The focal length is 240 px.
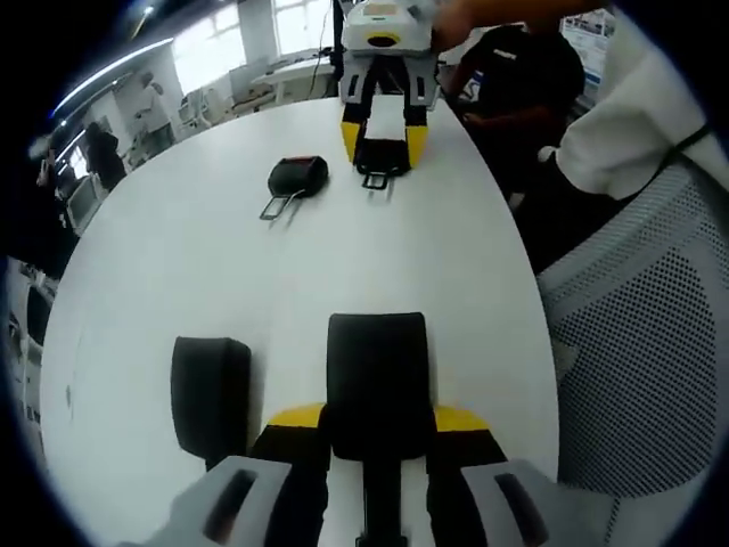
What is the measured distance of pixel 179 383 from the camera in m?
0.098

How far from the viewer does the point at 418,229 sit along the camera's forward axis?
0.186 metres

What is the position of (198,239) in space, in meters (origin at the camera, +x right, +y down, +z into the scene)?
(-0.171, -0.049, 0.188)

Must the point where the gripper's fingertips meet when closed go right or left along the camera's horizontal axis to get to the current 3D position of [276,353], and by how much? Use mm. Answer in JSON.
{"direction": "left", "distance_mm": 64}

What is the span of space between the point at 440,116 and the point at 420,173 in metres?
0.205

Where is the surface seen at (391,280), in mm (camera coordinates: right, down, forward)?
(12, -6, 163)

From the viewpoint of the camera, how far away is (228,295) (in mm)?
158

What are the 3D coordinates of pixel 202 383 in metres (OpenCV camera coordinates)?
(-0.094, 0.051, 0.101)

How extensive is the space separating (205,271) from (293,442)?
0.545 ft

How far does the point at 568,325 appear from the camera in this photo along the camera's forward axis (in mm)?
134

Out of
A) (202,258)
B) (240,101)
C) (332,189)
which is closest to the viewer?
(202,258)

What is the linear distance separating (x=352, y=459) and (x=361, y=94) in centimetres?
29.4

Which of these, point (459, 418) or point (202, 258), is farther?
point (202, 258)

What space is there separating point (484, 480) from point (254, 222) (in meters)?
0.233

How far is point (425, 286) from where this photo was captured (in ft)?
0.526

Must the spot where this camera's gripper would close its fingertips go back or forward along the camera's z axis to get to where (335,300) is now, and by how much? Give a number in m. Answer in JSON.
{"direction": "forward", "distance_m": 0.040}

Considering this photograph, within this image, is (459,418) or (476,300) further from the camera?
(476,300)

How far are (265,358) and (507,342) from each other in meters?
0.155

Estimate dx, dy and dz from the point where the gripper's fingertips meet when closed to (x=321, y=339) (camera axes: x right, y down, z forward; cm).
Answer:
(-3.5, -2.9, 2.7)

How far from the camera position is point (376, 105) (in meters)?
0.345

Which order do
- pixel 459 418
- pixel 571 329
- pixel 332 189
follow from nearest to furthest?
pixel 459 418 < pixel 571 329 < pixel 332 189

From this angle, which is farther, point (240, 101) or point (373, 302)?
point (240, 101)

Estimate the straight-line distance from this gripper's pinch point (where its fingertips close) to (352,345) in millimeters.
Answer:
38

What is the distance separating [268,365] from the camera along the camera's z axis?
134mm

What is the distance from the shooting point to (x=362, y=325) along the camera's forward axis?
10.7cm

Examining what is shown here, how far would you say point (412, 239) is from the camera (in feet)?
0.593

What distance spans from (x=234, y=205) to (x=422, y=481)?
0.279 meters
